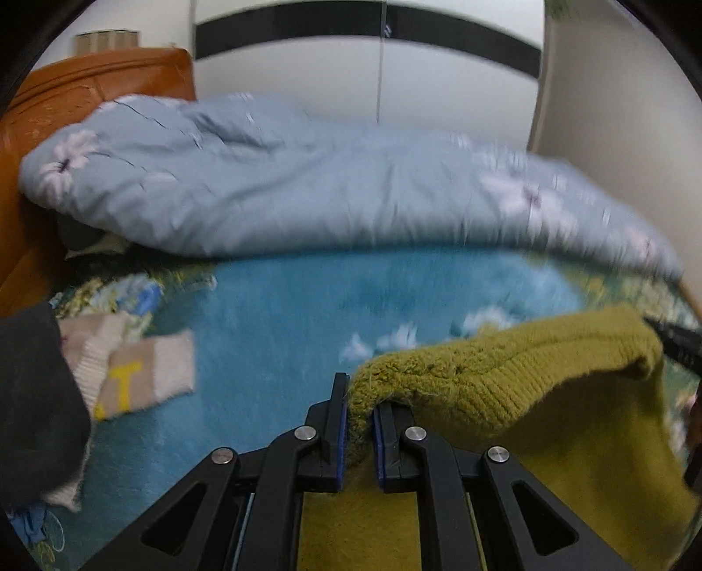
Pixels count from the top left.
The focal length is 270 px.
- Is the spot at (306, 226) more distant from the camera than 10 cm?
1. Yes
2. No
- 1. Yes
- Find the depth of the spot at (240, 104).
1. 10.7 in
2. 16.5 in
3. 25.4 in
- 3. 25.4 in
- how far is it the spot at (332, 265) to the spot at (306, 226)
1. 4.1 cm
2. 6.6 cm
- 2. 6.6 cm
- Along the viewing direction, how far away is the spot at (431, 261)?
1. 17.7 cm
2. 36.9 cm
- 2. 36.9 cm
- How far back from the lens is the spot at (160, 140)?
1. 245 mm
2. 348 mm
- 2. 348 mm
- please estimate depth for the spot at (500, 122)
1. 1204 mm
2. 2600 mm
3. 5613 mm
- 1. 1204 mm
